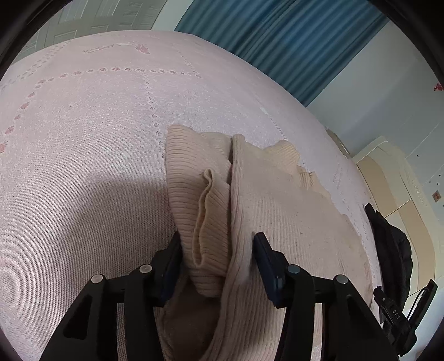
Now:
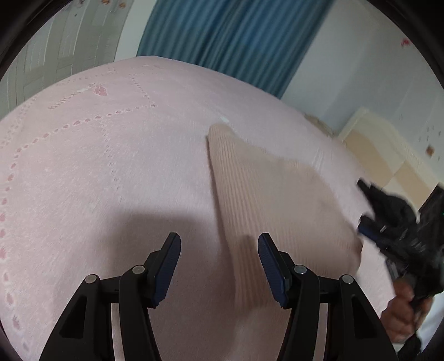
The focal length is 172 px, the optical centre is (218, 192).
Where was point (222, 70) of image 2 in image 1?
[256, 64]
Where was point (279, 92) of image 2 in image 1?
[306, 100]
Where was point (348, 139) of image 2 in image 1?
[363, 163]
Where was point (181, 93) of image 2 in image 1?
[223, 73]
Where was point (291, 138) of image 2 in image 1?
[317, 146]
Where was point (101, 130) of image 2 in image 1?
[143, 82]
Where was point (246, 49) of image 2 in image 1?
[285, 51]
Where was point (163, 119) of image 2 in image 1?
[208, 91]
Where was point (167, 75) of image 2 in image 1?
[208, 53]
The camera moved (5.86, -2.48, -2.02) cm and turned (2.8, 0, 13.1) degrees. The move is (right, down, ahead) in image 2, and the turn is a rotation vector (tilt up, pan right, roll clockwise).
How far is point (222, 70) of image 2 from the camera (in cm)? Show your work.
Same point in image 1: (256, 64)
Lens distortion: too large to triangulate
Depth by eye ≈ 171.0 cm
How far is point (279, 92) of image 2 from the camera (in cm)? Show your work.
Same point in image 1: (306, 100)
Lens distortion: too large to triangulate
Depth by eye ≈ 192.2 cm
